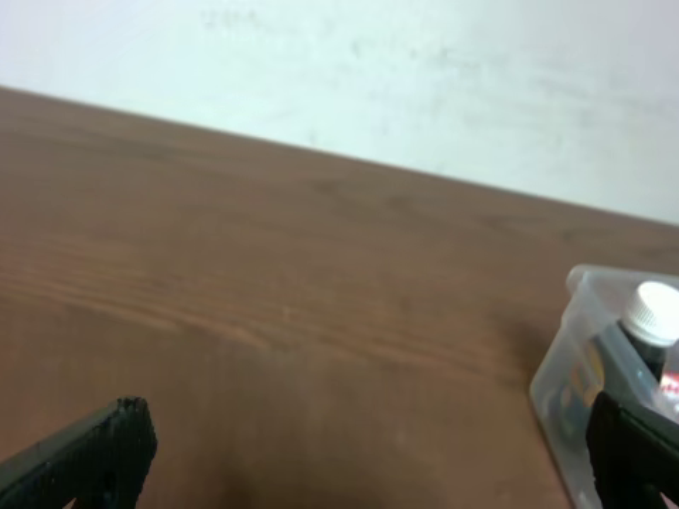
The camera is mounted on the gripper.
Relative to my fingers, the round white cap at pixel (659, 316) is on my right.
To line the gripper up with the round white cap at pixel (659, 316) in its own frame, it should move 15.7 centimetres right and 6.1 centimetres down.
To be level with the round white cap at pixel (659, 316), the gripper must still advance 13.0 centimetres.
